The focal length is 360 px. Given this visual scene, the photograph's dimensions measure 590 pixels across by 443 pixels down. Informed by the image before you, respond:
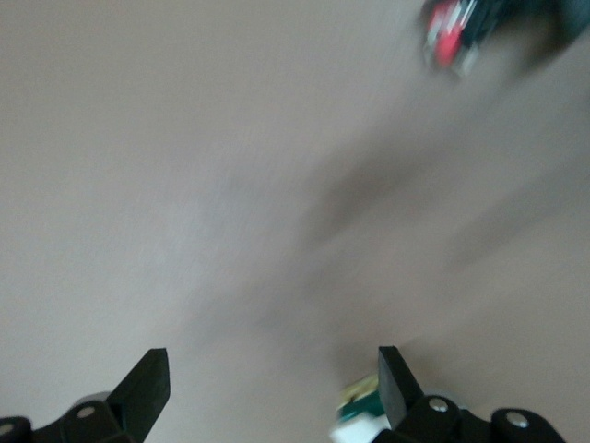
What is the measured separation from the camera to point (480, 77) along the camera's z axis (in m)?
0.16

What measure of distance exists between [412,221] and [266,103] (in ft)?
0.33

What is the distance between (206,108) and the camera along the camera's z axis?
196 mm

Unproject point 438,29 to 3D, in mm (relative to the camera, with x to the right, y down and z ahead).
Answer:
(60, -82, 149)

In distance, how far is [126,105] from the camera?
205 millimetres

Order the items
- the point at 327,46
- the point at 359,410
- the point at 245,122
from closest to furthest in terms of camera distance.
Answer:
the point at 327,46
the point at 245,122
the point at 359,410

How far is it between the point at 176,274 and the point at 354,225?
12.3 cm

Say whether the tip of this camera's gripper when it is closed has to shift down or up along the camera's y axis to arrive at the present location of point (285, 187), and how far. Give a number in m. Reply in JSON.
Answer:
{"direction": "up", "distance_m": 0.080}

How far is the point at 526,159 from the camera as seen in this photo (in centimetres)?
17.2

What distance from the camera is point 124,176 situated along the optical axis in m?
0.22

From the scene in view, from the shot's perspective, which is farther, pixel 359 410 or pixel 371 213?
pixel 359 410

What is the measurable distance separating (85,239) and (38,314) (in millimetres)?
90

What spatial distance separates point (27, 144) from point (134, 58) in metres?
0.10

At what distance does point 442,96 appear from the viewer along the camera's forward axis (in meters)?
0.17

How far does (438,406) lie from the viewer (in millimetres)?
102

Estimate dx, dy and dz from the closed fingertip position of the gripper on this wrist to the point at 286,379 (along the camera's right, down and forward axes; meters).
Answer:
(0.003, 0.050, 0.085)

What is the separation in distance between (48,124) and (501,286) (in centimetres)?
28.5

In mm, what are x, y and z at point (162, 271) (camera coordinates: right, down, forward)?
(-90, 33, 239)

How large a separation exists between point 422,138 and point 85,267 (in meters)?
0.24

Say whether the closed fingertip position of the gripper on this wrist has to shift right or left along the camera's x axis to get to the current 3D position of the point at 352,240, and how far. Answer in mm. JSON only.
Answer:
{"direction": "right", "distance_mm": 42}

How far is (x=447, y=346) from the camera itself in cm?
21.5

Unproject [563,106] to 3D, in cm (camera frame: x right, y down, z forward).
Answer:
(12.1, -5.3, 16.0)

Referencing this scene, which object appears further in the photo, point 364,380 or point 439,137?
point 364,380

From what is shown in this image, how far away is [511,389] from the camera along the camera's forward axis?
216mm

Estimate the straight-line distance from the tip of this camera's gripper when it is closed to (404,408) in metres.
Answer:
0.07

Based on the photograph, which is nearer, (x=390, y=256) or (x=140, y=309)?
(x=390, y=256)

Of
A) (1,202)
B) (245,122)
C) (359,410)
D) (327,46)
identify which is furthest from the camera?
(1,202)
